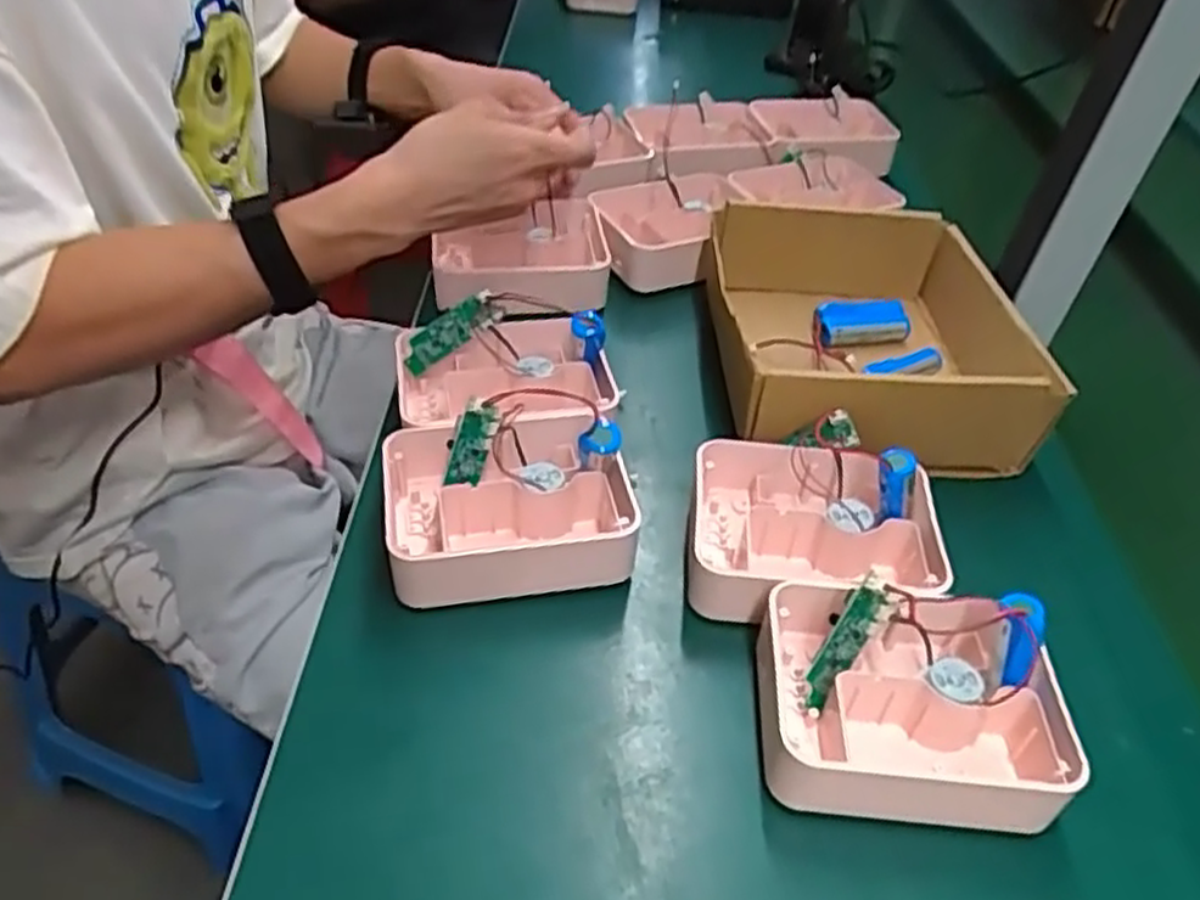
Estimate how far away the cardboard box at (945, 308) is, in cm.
62.3
